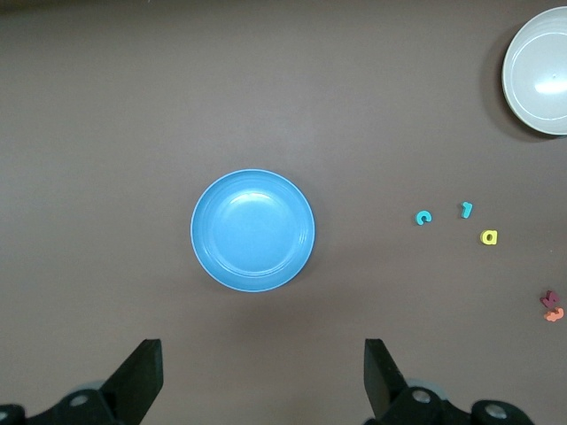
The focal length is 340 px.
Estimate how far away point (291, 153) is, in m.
0.566
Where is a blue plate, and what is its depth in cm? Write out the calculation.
Location: (252, 223)
Edges: (209, 187), (296, 274)
Span in the image = sqrt((296 - 209)**2 + (274 - 187)**2) = 123 px
True span ~ 19.8 cm
Depth = focal length * true span / span in the image = 340 * 19.8 / 123 = 54.7 cm
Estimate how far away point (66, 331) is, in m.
0.579
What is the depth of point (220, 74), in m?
0.554
